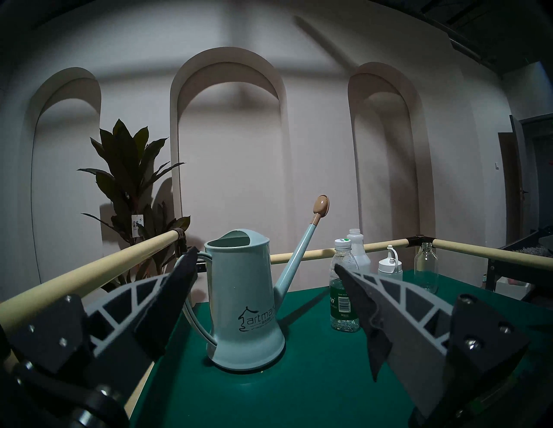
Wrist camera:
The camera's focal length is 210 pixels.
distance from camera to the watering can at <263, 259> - 0.34 m
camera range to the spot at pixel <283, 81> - 1.46 m
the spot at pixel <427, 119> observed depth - 1.72 m
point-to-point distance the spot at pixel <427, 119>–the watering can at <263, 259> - 2.21 m
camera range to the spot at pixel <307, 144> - 1.49 m
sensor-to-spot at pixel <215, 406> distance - 0.24 m
